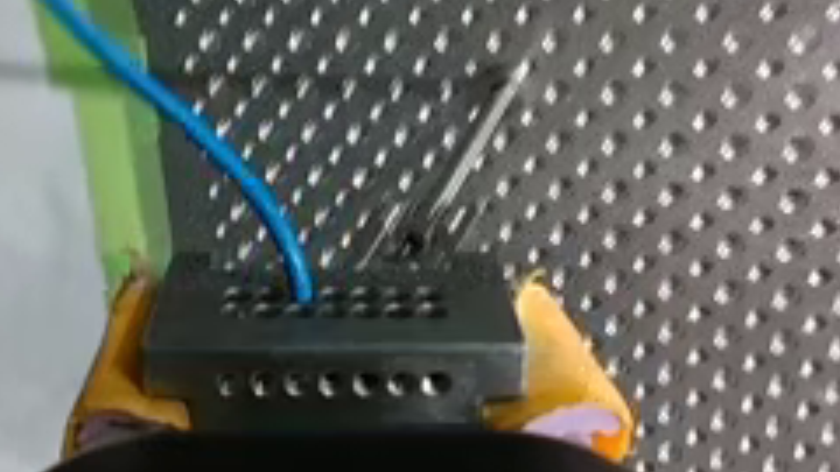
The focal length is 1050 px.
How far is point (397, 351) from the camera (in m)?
0.11
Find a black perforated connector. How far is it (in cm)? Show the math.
Location: (334, 337)
Endpoints: (145, 344), (523, 344)
Apparent span = 523 - 145 = 378 px
True span: about 4.0 cm
Distance = focal length * true span / apparent span = 1050 * 4.0 / 378 = 11.1 cm
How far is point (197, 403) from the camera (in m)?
0.11
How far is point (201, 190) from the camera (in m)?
0.47
